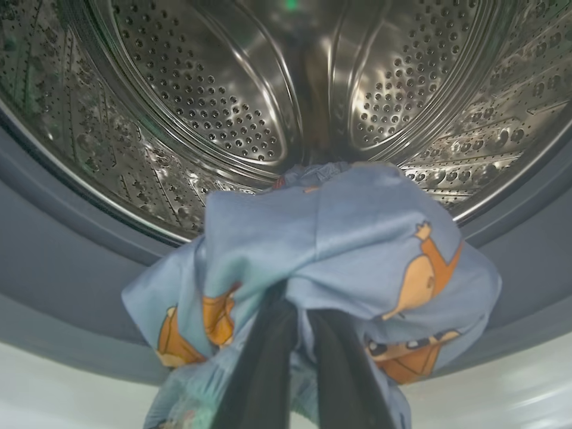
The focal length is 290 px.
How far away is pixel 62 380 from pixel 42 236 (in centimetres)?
6.7

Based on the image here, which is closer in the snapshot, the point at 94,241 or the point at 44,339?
the point at 44,339

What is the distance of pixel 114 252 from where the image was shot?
6.85 inches

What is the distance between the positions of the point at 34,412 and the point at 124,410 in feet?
0.131

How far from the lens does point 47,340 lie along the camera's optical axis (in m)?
0.121

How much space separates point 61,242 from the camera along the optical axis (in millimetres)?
154

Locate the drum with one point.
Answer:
(215,106)

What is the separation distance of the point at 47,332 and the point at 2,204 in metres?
0.065

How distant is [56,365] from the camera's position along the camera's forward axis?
126 mm

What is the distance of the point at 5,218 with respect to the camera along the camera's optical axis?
13.6cm

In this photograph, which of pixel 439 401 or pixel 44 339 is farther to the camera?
pixel 439 401

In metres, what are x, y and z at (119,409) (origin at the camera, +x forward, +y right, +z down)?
(0.143, -0.079, 0.092)

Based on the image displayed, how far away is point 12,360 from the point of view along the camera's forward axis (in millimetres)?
120

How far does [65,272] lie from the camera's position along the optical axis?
143mm

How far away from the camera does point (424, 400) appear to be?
165 millimetres

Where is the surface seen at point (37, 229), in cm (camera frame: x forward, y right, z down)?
(14.8, -12.0, 0.7)

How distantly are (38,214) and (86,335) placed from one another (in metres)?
0.071
